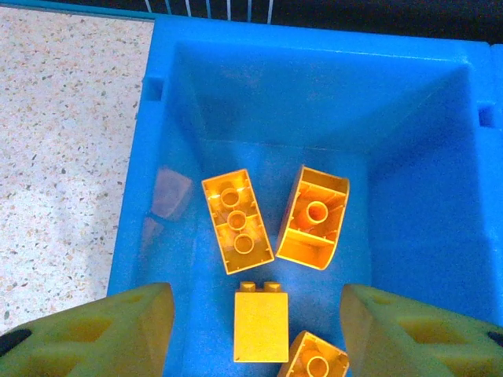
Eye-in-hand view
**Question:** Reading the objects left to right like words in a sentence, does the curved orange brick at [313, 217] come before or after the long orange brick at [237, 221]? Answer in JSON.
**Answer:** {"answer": "after"}

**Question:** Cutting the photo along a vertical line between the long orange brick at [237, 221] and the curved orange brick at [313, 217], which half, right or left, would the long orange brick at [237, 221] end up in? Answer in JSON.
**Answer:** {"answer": "left"}

